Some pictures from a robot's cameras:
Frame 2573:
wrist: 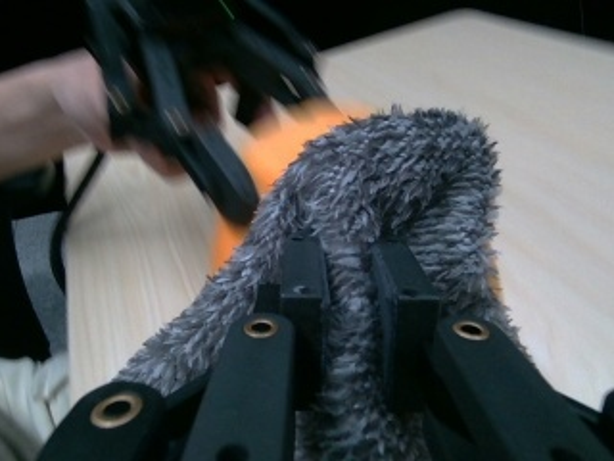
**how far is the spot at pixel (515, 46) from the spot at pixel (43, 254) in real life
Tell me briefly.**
That's roughly 147.7 centimetres.

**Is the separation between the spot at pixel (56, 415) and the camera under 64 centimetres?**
yes

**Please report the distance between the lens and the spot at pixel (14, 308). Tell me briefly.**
Maybe 43.3 centimetres.

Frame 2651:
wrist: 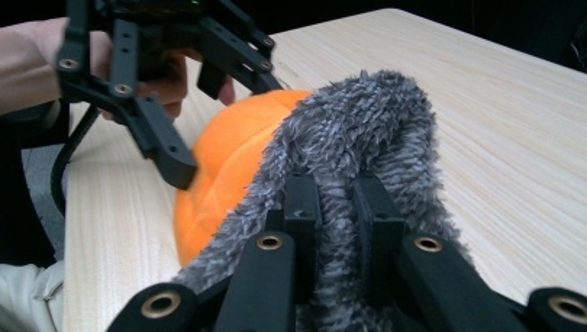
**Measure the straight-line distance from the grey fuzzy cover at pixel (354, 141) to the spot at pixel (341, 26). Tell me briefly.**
I get 55.3 centimetres.

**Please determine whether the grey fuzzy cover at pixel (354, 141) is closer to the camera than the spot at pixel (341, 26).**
yes

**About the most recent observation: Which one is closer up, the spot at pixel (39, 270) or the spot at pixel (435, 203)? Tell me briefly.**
That would be the spot at pixel (435, 203).

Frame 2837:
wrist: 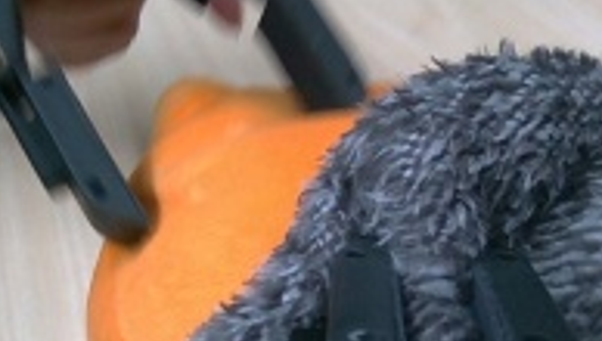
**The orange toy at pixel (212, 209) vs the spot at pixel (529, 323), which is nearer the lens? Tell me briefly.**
Closer: the spot at pixel (529, 323)

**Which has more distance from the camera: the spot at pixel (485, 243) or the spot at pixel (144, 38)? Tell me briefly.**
The spot at pixel (144, 38) lies farther out.

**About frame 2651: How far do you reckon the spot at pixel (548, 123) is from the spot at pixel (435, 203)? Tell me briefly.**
Close to 32.7 centimetres.

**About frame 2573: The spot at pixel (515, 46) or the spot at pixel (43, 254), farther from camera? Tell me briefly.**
The spot at pixel (43, 254), it's more distant.

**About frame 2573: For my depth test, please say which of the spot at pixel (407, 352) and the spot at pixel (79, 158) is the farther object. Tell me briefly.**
The spot at pixel (79, 158), it's more distant.

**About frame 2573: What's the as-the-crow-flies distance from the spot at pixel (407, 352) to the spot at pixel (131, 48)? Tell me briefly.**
Straight line: 16.6 centimetres.

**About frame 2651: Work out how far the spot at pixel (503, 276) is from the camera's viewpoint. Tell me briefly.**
I'd say 20.3 centimetres.

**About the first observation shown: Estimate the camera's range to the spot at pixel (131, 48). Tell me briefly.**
17.1 centimetres from the camera.

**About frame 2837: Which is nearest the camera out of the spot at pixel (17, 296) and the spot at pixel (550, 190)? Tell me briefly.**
The nearer one is the spot at pixel (550, 190).

